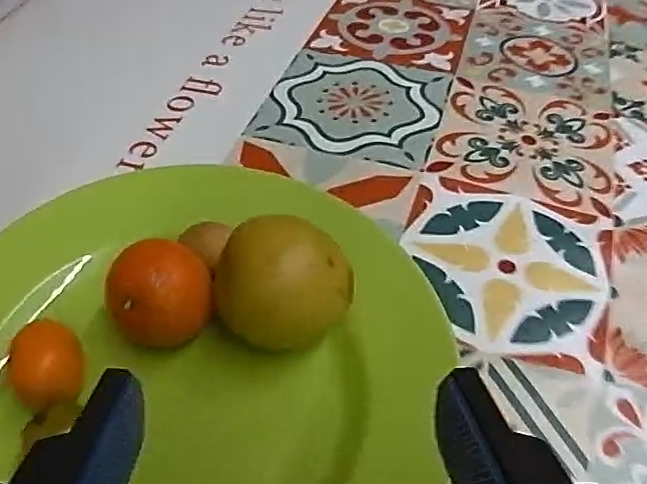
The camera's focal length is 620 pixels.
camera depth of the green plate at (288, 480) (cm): 19.6
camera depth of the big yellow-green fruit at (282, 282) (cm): 20.5
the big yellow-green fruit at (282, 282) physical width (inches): 1.8
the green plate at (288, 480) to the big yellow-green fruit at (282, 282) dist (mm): 68
